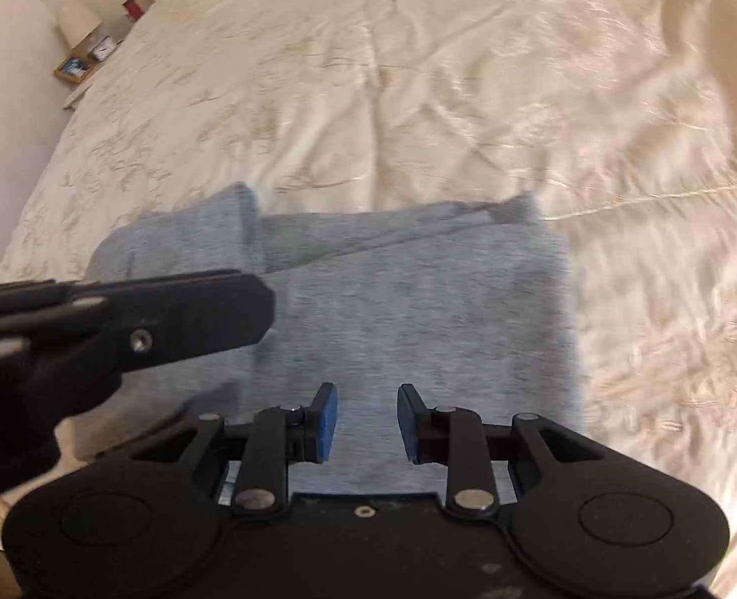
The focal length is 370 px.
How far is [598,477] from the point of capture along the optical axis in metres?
0.055

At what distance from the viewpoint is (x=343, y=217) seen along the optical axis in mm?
267

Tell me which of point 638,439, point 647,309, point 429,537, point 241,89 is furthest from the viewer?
point 241,89

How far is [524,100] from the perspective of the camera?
0.282 metres

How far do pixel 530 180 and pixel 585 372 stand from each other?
0.145 meters

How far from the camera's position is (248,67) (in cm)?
42.8

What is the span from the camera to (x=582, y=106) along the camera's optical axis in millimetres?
265

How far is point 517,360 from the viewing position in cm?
19.0

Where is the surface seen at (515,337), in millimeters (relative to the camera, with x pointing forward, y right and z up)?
(195, 82, -21)

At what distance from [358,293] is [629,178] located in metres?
0.231

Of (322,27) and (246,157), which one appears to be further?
(322,27)

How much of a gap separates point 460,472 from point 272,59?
20.44 inches

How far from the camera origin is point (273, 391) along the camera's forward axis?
0.227 m

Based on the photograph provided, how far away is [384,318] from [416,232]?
6.0cm

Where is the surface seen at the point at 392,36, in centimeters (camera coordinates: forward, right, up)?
(36.2, 2.9, 31.1)

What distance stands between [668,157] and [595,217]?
10.9 centimetres

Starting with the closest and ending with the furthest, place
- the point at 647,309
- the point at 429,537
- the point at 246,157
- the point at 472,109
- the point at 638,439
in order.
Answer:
1. the point at 429,537
2. the point at 638,439
3. the point at 647,309
4. the point at 472,109
5. the point at 246,157

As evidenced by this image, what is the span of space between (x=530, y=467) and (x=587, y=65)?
0.394 metres

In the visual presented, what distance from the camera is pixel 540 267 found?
204mm

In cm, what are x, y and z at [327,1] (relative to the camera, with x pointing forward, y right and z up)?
(46.5, -6.8, 48.9)

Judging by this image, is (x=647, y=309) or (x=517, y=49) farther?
(x=517, y=49)

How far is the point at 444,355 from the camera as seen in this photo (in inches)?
8.03

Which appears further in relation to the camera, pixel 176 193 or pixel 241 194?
pixel 176 193
